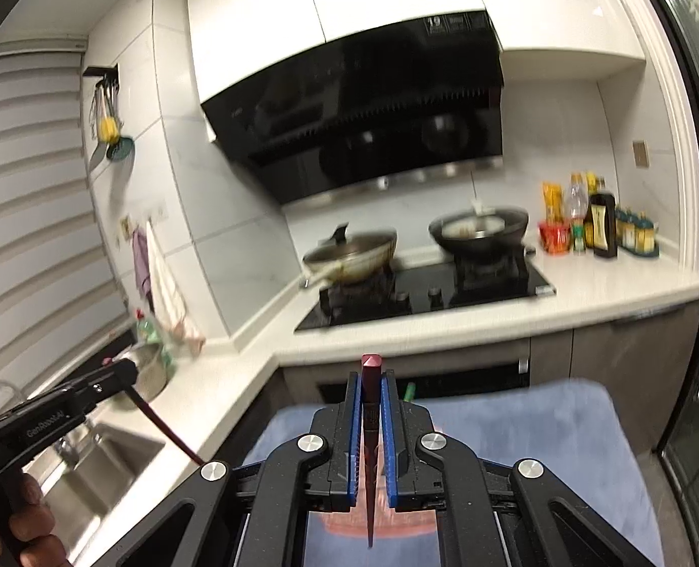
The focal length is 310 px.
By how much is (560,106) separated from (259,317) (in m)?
1.391

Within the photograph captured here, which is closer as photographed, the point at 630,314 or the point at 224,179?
the point at 630,314

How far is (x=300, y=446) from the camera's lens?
0.072 meters

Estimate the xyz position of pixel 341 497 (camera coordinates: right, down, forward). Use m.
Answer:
(-0.003, 0.048, 0.059)

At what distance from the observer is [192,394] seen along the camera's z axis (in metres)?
0.721

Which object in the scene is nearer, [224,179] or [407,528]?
[407,528]

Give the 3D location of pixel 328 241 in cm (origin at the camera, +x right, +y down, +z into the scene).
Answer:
(-7.4, -14.8, 109.0)

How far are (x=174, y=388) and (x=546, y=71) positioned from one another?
1.600 metres

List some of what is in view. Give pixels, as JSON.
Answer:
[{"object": "sink", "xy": [113, 450]}]

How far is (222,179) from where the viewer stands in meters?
0.954

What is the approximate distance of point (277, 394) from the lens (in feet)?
2.699

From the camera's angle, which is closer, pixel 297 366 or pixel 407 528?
pixel 407 528

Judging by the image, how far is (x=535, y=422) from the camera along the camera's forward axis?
418 millimetres

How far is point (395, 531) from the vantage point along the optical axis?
0.319 meters

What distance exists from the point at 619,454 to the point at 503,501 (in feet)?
1.546

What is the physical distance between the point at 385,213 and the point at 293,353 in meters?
0.681

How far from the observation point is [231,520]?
0.171ft

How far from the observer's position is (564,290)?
27.07 inches
